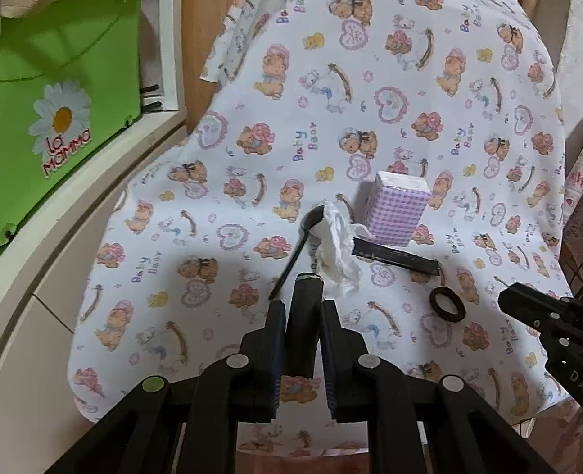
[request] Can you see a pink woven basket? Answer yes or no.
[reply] no
[request] Find the purple-checked tissue pack and give the pixel.
[reply] (398, 213)
[request] I'd like to know which is nearer the camera: the crumpled white tissue or point (343, 201). Reply in plain English.
[reply] It looks like the crumpled white tissue is nearer.
[request] what's the real distance point (269, 231) to the flat black strip at (396, 255)
Reply in plain English.
[reply] 12.9 cm or so.
[request] Is point (399, 133) farther from the camera than point (288, 426)? Answer yes or no.
[reply] yes
